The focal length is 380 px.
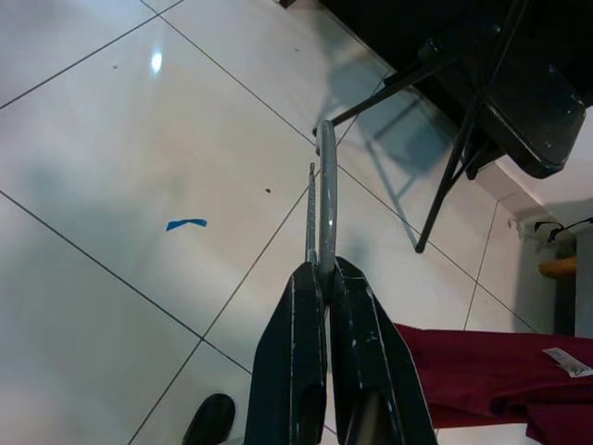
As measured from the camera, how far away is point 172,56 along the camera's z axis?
90.5 centimetres

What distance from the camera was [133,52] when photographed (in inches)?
34.02

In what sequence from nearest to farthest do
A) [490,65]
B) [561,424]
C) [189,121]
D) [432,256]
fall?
[561,424]
[490,65]
[189,121]
[432,256]

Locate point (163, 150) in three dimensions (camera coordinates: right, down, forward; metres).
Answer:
(-0.293, -0.153, 0.822)

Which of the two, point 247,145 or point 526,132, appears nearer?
point 526,132

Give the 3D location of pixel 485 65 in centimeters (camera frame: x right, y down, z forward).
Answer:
(32.9, -27.5, 66.6)

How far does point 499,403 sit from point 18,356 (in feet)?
2.297

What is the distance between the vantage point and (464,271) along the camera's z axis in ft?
3.534

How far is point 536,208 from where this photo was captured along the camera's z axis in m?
1.193

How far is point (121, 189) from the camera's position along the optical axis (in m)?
0.757

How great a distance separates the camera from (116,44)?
0.852 meters

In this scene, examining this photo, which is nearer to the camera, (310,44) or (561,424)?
(561,424)

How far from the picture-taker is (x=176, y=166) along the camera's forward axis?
2.696 feet

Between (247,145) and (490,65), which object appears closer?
(490,65)

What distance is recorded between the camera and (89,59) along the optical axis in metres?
0.816

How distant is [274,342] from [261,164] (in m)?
0.859

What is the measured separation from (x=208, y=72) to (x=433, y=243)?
74.7cm

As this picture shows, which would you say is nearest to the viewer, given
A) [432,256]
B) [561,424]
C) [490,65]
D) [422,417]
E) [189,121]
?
[422,417]

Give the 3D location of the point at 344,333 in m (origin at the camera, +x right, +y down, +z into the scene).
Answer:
(0.009, 0.023, 0.076)

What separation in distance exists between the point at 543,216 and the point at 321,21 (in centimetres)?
93.8

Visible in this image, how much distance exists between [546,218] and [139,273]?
1.198 metres

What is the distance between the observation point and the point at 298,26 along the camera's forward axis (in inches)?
44.98

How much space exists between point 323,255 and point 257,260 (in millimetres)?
740
